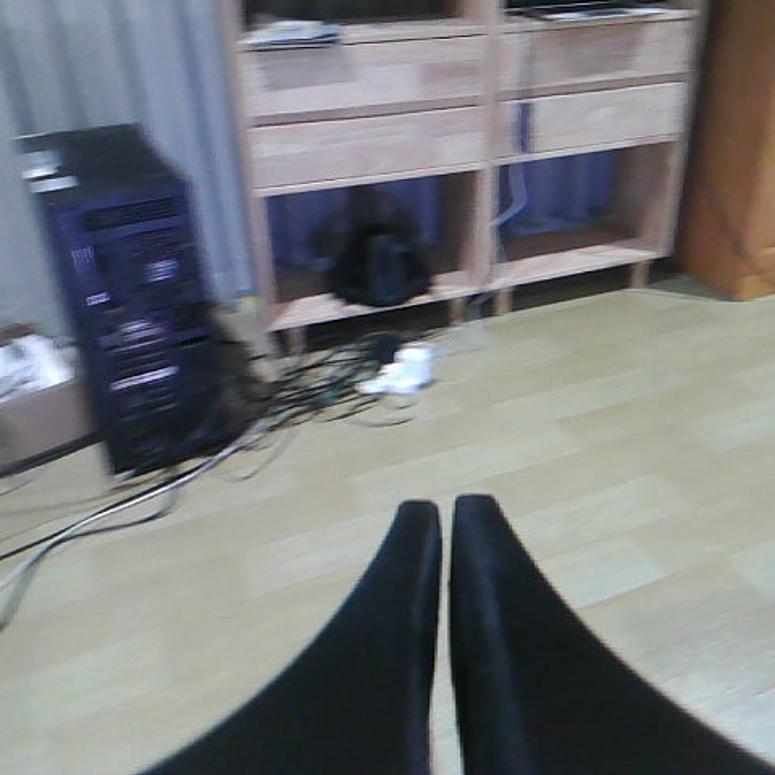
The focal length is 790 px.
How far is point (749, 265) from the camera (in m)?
2.23
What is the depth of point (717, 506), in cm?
151.8
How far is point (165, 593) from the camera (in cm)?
135.2
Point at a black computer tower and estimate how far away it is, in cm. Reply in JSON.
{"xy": [128, 291], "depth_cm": 142.5}
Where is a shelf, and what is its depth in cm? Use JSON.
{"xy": [377, 146], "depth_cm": 174.7}
